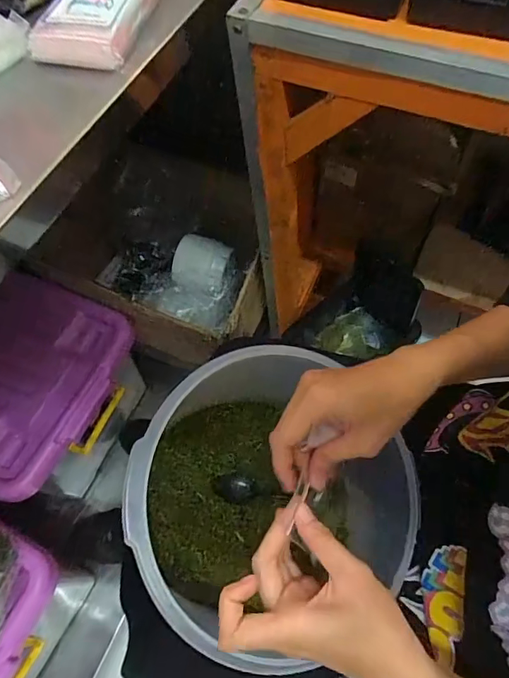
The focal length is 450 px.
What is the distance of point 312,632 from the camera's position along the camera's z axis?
0.846ft

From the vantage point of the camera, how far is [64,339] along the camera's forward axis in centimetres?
83.7

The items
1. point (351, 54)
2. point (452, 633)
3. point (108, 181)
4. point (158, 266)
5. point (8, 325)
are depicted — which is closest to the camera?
point (452, 633)

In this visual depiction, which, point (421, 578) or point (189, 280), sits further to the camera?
point (189, 280)

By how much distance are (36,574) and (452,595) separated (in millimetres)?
571

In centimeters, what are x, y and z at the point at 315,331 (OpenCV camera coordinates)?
(13.2, -1.5, 92.8)

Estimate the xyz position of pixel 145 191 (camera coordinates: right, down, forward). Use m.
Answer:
(-0.229, -0.320, 0.997)

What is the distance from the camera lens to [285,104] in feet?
1.62

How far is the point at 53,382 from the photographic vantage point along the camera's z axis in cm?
82.0

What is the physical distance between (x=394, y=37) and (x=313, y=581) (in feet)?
1.52

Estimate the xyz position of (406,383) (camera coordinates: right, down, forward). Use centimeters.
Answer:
(10.9, 3.2, 30.4)

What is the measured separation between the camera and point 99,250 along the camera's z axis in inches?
40.43

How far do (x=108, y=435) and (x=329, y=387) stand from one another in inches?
32.56

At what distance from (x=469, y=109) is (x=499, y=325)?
0.21m

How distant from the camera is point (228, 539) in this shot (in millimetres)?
511

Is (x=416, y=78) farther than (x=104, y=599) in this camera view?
No

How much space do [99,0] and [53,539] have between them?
880 millimetres

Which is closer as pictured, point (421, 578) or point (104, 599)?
point (421, 578)

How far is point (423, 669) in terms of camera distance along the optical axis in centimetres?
26.2

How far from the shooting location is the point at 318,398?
295 mm

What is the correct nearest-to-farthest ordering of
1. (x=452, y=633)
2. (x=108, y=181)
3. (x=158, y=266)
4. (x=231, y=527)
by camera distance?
(x=452, y=633)
(x=231, y=527)
(x=108, y=181)
(x=158, y=266)

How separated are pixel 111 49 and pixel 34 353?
57.2 cm

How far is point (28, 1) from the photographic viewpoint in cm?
45.2
